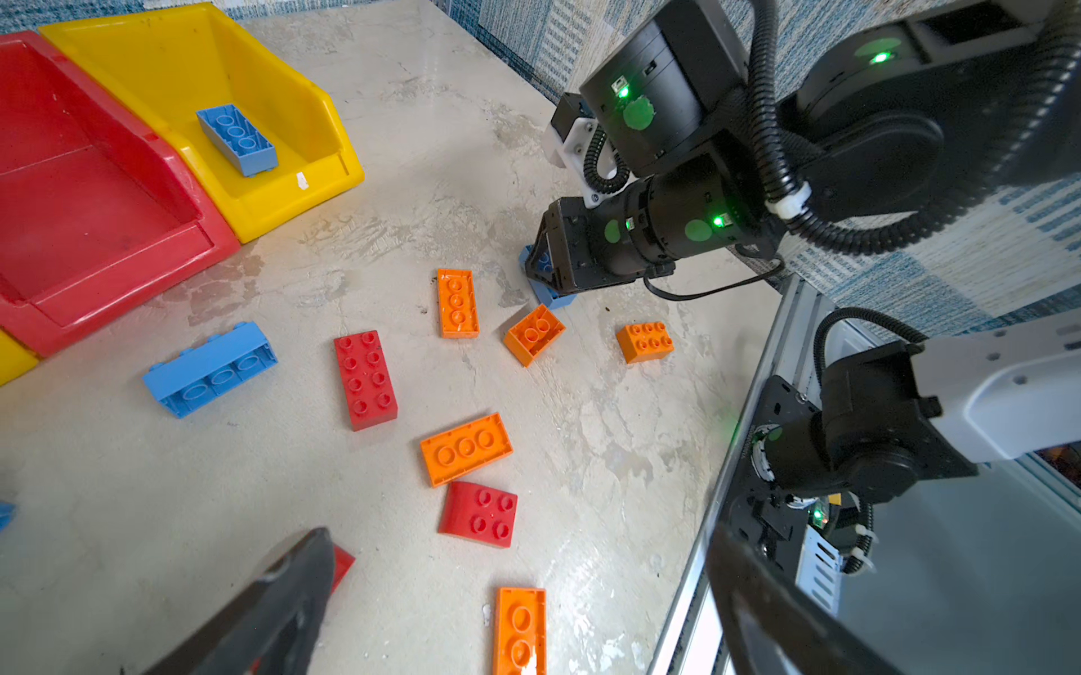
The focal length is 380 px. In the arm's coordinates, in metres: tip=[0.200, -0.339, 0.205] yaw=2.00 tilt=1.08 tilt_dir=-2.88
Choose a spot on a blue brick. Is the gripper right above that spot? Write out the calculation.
Blue brick: at (186, 383)
Going straight down, the gripper lands at: (436, 573)
Offset right in the image ≈ -0.164 m
Offset up in the image ≈ 0.088 m
Image right, in the arm's axes = (cos(yaw), sin(yaw)) = (cos(2.00), sin(2.00)) = (-0.416, 0.909)
Image up, in the arm's axes = (-sin(yaw), cos(yaw)) = (-0.909, -0.416)
Move = offset right × image right + offset up × image up = -0.164 × (-0.416, 0.909) + 0.088 × (-0.909, -0.416) = (-0.012, -0.186) m
Target = tip + move = (0.200, -0.339) + (-0.012, -0.186) = (0.188, -0.525) m
Length of the move = √((-0.012)² + (-0.186)²) = 0.186 m
Lined up (within 0.02 m)? 0.186 ≥ 0.02, so no
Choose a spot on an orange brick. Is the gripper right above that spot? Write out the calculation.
Orange brick: at (470, 446)
Going straight down, the gripper lands at: (436, 573)
Offset right in the image ≈ 0.014 m
Offset up in the image ≈ 0.077 m
Image right, in the arm's axes = (cos(yaw), sin(yaw)) = (cos(2.00), sin(2.00)) = (-0.416, 0.909)
Image up, in the arm's axes = (-sin(yaw), cos(yaw)) = (-0.909, -0.416)
Move = offset right × image right + offset up × image up = 0.014 × (-0.416, 0.909) + 0.077 × (-0.909, -0.416) = (-0.076, -0.019) m
Target = tip + move = (0.200, -0.339) + (-0.076, -0.019) = (0.124, -0.358) m
Length of the move = √((-0.076)² + (-0.019)²) = 0.078 m
Lined up (within 0.02 m)? 0.078 ≥ 0.02, so no
